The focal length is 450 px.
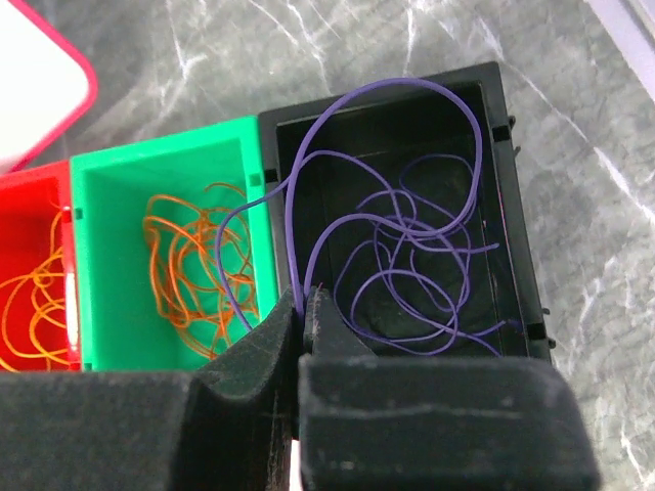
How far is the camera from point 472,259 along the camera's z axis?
0.272 m

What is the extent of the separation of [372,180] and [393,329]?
0.097 m

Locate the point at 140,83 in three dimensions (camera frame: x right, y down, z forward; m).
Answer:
(-0.147, -0.128, 0.348)

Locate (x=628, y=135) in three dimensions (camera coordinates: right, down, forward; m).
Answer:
(0.177, -0.065, 0.258)

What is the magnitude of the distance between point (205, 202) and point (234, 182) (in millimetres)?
32

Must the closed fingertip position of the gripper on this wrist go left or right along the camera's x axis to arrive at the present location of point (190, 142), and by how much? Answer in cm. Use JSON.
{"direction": "left", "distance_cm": 6.8}

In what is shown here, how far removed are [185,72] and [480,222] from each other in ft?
0.800

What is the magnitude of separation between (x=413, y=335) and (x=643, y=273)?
135mm

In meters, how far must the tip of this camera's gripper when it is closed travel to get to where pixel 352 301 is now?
0.142

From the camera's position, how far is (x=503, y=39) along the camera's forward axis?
0.280 metres

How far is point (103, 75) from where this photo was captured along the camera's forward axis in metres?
0.358

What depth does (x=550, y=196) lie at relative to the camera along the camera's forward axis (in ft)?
0.876

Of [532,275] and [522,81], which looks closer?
[532,275]

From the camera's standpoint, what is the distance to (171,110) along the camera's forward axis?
13.35 inches

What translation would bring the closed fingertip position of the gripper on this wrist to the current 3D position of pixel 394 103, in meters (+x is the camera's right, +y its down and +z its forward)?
(0.039, -0.087, 0.067)

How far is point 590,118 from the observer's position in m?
0.264

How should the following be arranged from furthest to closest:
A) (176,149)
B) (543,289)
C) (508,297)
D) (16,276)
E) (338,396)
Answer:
(16,276) → (543,289) → (176,149) → (508,297) → (338,396)

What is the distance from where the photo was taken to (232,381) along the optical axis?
2.86 inches

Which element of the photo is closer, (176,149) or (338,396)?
(338,396)

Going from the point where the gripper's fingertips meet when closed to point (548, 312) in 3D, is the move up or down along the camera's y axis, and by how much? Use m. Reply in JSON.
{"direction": "down", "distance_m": 0.022}

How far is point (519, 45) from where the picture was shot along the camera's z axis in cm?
27.7

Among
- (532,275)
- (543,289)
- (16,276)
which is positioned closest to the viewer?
(532,275)

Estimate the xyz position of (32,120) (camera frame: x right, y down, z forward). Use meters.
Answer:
(-0.208, -0.088, 0.310)

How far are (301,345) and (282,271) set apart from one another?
0.406 ft

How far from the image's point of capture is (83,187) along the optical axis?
256mm

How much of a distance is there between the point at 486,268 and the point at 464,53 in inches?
5.49

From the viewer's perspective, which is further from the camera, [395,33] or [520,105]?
[395,33]
